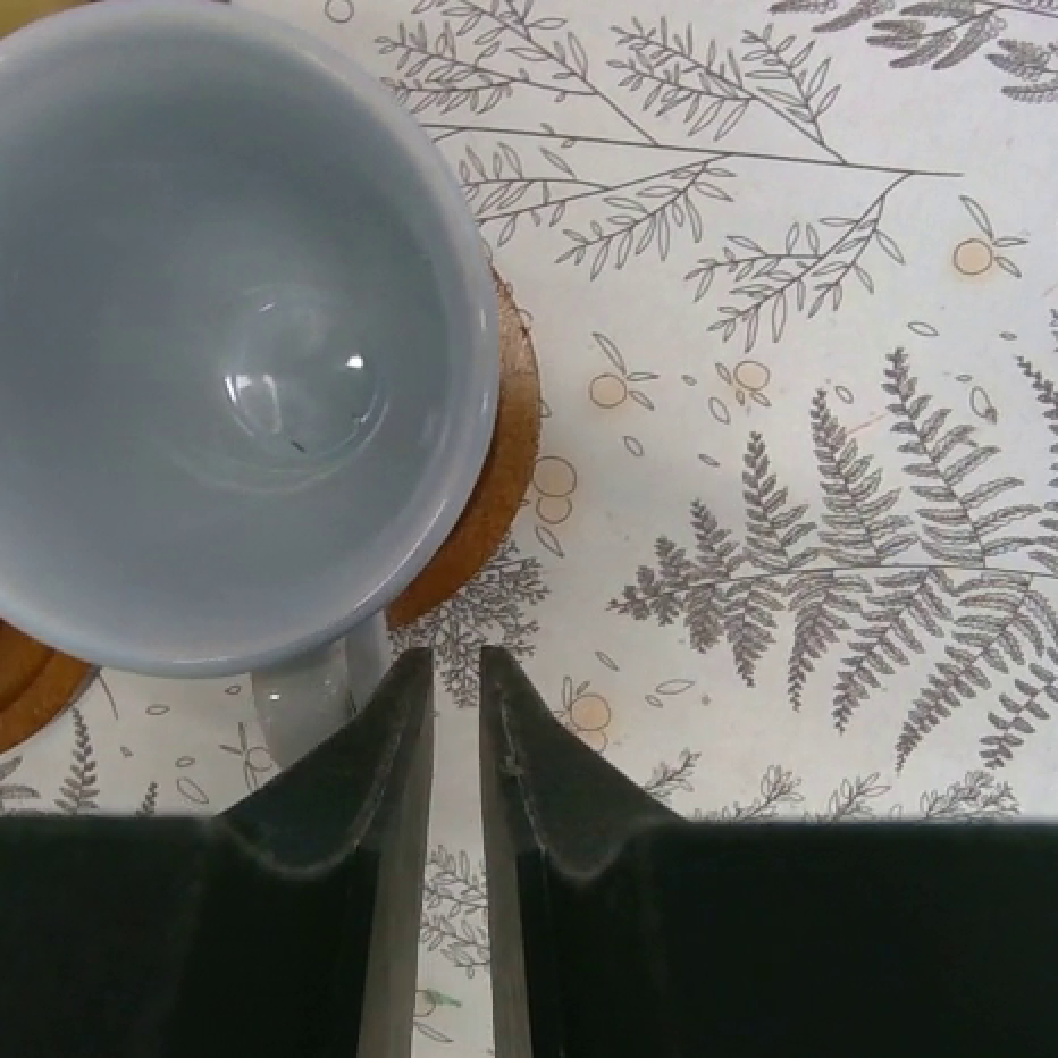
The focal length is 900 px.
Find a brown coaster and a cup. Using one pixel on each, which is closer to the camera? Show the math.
Brown coaster: pixel (480, 532), depth ≈ 20.9 cm
Cup: pixel (173, 346), depth ≈ 15.9 cm
Comparison: 15.9 < 20.9
Answer: cup
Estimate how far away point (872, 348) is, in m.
0.21
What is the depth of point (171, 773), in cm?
23.4
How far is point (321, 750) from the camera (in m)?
0.10
